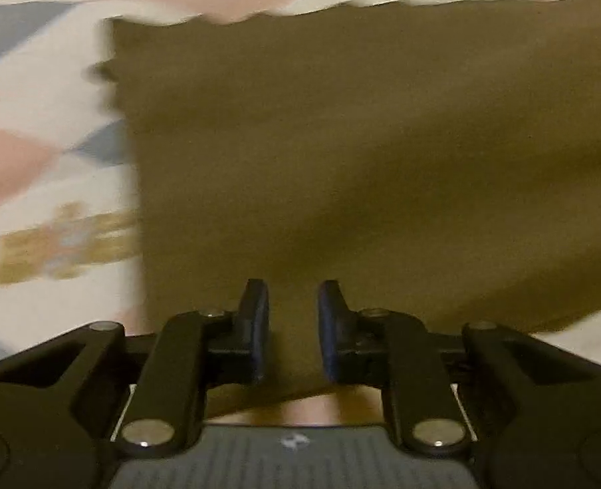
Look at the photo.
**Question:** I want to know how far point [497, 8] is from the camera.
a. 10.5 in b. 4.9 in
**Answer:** a

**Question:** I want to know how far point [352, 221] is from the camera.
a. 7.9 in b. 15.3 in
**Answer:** a

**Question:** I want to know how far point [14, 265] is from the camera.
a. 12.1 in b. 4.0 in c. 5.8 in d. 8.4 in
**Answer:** d

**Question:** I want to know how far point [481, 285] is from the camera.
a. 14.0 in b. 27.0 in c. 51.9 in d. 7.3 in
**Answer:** d

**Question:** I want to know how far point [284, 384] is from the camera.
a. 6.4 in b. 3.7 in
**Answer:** a

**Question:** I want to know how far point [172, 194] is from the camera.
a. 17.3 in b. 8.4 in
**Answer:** b

